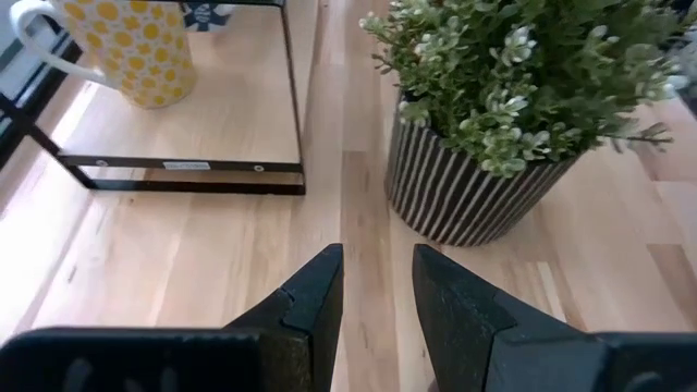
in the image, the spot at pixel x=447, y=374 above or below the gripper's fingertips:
Below.
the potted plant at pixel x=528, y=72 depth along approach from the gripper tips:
8.7 cm.
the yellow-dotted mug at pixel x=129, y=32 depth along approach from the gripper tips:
18.7 cm.
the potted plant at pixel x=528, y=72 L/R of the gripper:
Right.
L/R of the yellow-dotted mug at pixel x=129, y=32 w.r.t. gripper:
Left.
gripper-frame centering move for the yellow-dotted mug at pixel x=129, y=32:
Left: 17.4 cm, up: 8.3 cm.
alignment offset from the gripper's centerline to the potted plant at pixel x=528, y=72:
Right: 7.7 cm, up: 5.5 cm.
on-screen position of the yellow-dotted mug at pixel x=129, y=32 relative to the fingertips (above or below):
Above.
